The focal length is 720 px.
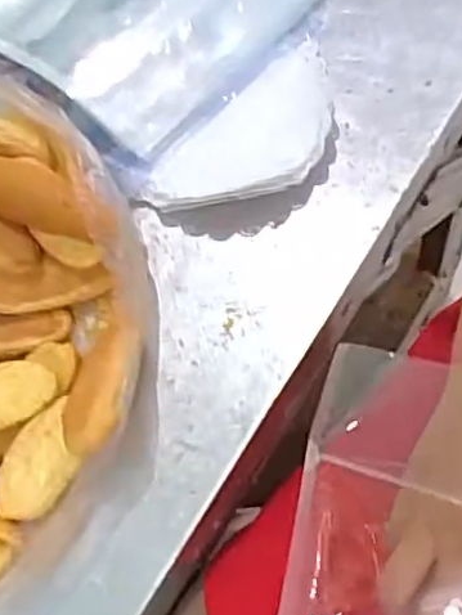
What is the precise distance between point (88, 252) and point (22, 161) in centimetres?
7.0

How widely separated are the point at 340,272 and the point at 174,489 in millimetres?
171

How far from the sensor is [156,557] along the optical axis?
0.423 metres

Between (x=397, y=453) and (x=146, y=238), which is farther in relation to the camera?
(x=146, y=238)

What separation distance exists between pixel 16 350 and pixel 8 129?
5.51 inches

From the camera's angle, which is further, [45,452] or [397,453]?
[45,452]

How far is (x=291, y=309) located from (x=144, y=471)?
13.4 centimetres

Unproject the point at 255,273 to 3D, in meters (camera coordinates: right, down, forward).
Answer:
(0.018, -0.023, 0.479)

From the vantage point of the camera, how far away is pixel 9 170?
1.519 ft

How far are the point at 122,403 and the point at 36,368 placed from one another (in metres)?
0.072

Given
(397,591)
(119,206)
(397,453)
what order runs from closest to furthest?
(397,591) → (397,453) → (119,206)

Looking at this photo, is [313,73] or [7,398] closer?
[7,398]

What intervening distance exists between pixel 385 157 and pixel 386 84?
63 millimetres

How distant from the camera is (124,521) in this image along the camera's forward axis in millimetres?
433

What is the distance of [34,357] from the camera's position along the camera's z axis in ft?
1.540

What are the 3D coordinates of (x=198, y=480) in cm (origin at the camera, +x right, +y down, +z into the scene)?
(-1.7, 10.3, 43.7)

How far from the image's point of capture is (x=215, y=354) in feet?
1.522

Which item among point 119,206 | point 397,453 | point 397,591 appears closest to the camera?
point 397,591

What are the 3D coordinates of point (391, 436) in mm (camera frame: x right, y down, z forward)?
(84, 67, 365)

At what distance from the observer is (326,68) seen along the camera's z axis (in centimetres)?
52.2

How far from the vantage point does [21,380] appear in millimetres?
451

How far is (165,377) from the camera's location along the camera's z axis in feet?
1.519

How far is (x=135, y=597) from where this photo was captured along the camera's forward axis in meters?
0.418
